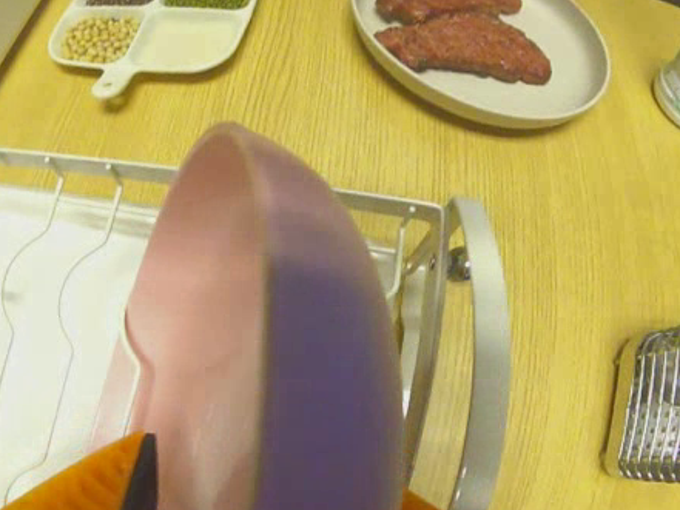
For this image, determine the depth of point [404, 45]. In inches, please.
Roughly 12.9in.
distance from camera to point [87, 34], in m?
Its depth is about 0.329m.
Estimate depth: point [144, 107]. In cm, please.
Looks like 31.7cm.
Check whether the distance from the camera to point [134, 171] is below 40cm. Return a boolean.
True
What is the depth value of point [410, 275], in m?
The depth is 0.274m.
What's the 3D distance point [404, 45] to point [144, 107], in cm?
I'd say 19.1cm.
